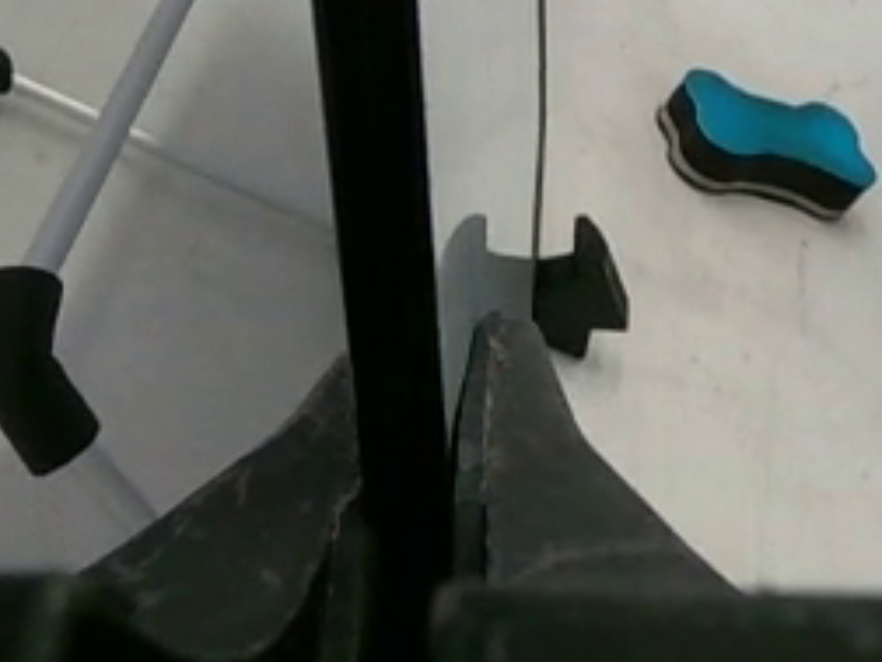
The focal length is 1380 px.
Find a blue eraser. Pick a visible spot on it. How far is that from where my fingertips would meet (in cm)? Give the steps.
Where the fingertips would meet: pixel (442, 350), depth: about 14.9 cm
Blue eraser: pixel (733, 138), depth: about 43.1 cm
Forward = object depth - fingertip depth = 43.1 - 14.9 = 28.2 cm
Right of the fingertips: about 8.1 cm
Down from the fingertips: about -3.5 cm
Straight-line distance = sqrt(forward^2 + right^2 + down^2) = sqrt(28.2^2 + 8.1^2 + (-3.5)^2) = 29.5 cm
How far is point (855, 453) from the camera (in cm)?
38.9
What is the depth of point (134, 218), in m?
0.318
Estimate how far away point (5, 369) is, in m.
0.161
